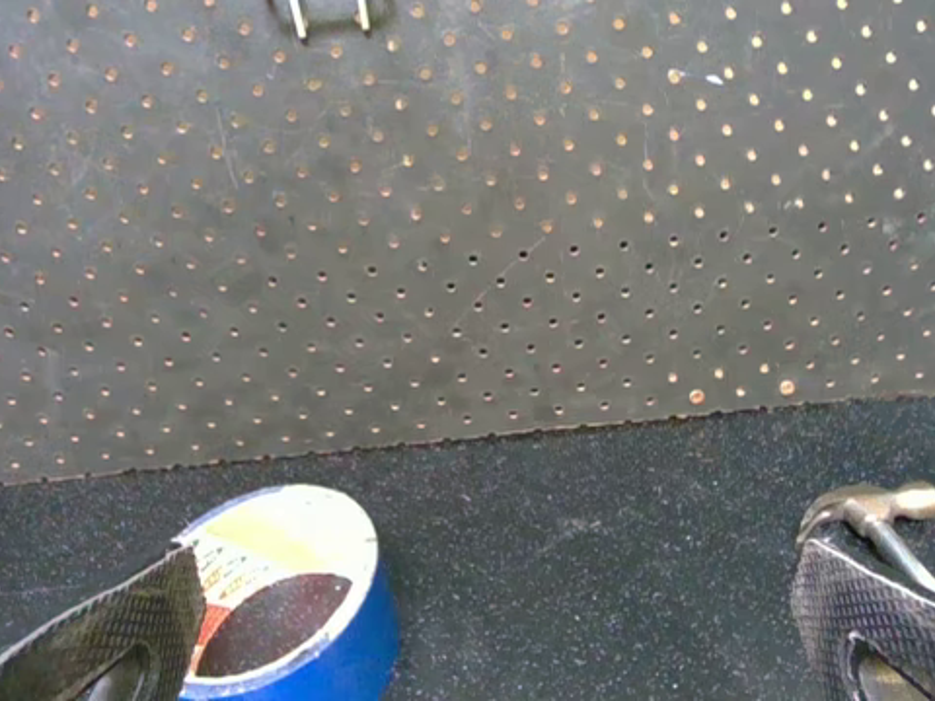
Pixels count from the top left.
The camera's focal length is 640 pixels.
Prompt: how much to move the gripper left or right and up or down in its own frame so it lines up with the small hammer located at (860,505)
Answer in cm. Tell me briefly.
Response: You'd move 15.2 centimeters to the right and 11.1 centimeters down.

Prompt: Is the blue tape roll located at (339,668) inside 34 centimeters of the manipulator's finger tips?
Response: yes

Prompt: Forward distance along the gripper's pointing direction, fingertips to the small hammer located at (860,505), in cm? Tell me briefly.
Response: It's 13.9 centimeters.

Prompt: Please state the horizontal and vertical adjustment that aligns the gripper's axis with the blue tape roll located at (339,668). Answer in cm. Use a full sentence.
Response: It's 5.3 centimeters to the left and 11.4 centimeters down in the gripper's frame.

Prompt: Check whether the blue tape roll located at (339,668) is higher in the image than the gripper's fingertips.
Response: No.

